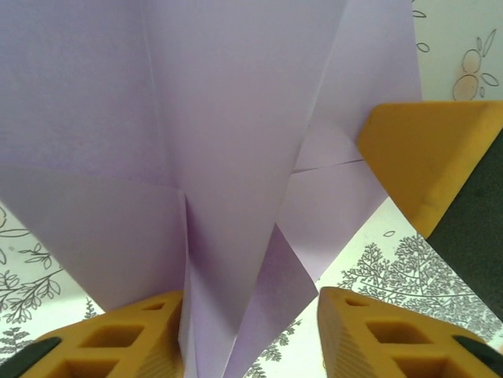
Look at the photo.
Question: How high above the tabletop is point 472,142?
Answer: 4.7 cm

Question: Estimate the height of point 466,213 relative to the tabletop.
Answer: 4.9 cm

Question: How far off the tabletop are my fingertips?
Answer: 2.3 cm

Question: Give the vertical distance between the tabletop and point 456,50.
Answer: 0.0 cm

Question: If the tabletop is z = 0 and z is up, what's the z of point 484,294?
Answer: 5.5 cm

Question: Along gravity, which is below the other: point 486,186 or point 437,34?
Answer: Point 437,34

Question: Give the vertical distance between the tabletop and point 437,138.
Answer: 3.9 cm

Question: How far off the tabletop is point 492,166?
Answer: 5.0 cm

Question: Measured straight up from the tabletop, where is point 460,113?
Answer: 4.2 cm

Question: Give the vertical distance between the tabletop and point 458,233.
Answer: 4.9 cm

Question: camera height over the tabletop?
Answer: 9.7 cm

